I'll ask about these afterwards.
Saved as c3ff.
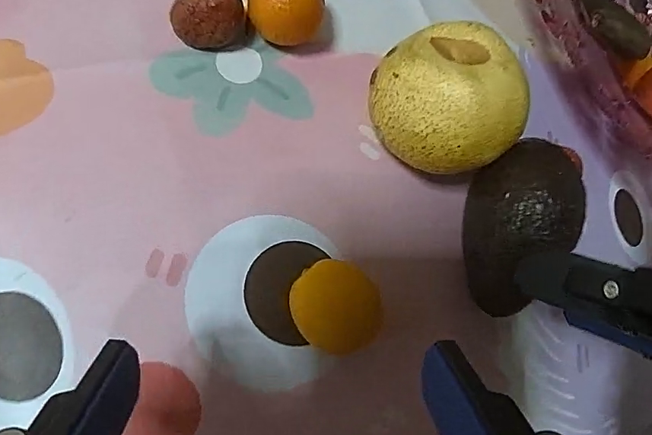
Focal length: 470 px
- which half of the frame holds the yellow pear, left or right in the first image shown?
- right
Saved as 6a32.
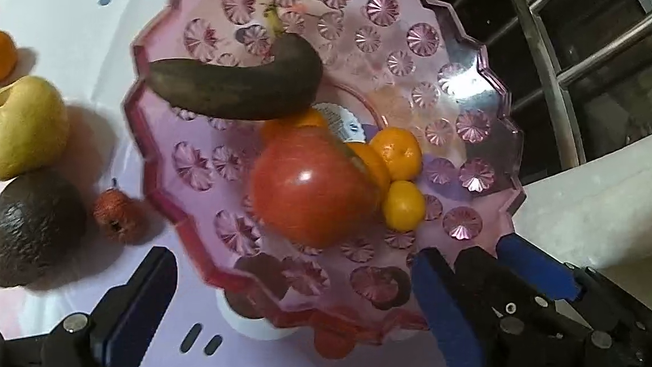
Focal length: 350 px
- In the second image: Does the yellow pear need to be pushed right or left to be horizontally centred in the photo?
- right
